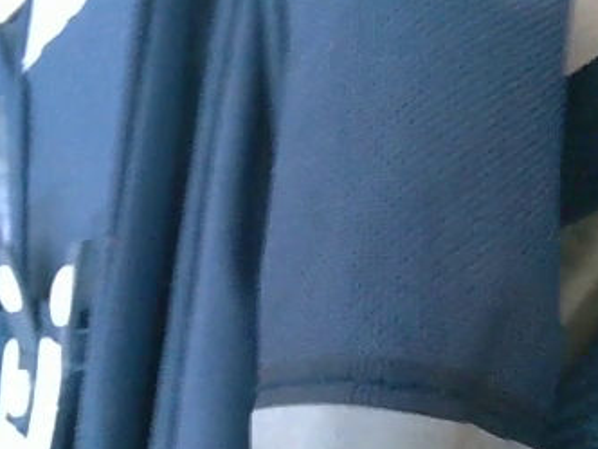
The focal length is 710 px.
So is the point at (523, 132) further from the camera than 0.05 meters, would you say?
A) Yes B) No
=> A)
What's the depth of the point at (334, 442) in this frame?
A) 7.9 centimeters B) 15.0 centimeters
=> A)
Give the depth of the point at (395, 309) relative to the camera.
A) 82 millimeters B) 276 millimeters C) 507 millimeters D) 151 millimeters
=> A)
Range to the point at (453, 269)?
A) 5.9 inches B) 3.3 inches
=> B)
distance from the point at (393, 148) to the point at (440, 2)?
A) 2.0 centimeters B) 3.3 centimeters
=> A)
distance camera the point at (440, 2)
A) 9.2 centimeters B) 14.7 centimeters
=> A)
